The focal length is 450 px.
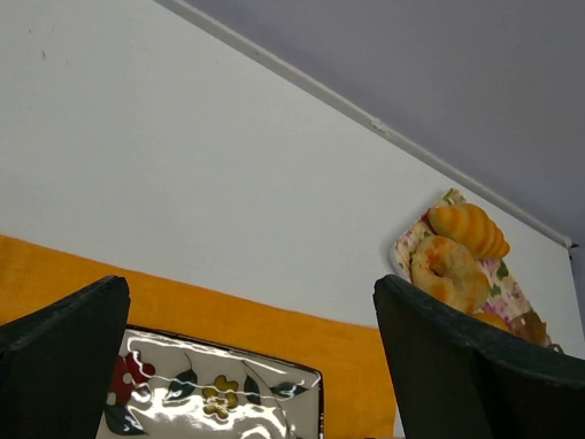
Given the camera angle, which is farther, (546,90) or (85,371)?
(546,90)

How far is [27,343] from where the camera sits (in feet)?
0.281

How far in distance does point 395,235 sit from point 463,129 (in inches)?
8.30

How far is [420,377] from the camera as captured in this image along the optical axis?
0.356 feet

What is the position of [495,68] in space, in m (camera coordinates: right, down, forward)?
(0.254, -0.189, 0.578)

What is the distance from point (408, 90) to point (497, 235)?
23.6 cm

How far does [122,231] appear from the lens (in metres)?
0.379

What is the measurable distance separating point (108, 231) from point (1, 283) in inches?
3.56

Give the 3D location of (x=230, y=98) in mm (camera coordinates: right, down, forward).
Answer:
(-70, -137, 508)

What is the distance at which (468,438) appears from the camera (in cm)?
8.2

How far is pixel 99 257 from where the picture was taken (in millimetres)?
360

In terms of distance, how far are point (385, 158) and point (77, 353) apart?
1.889ft

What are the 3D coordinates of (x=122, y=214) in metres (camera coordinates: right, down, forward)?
(-0.148, -0.005, 0.384)

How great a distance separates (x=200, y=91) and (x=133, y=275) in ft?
0.724

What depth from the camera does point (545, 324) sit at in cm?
70.5

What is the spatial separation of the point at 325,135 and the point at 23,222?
369 mm

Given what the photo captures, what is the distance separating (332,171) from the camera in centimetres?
56.5

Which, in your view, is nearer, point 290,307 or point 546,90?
point 290,307

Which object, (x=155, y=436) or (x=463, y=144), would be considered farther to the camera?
(x=463, y=144)

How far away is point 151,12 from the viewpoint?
1.589ft

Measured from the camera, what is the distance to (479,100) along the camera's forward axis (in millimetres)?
628

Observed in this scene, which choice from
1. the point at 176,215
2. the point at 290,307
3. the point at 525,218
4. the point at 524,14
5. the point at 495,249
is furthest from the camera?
the point at 525,218

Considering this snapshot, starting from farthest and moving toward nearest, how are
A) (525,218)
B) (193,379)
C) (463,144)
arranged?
(525,218)
(463,144)
(193,379)
